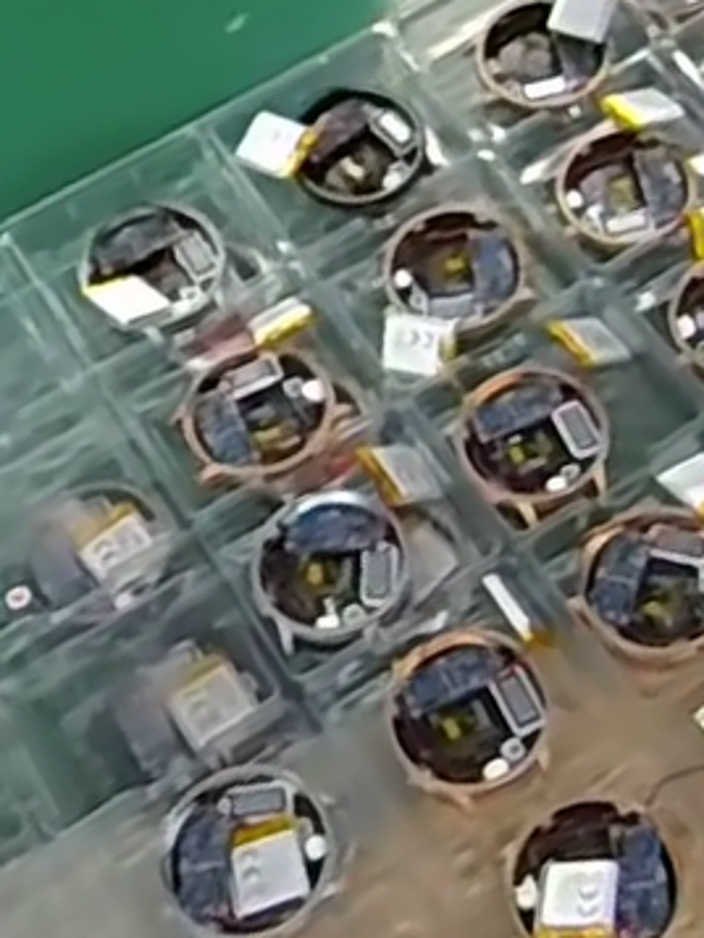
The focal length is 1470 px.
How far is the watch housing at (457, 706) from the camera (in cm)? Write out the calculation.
Edge pixels: (467, 627), (467, 806)
Real size: about 4.8 cm
Size in the image = 806 - 627 = 179 px
Depth = focal length * real size / size in the image = 1470 * 4.8 / 179 = 39.4 cm
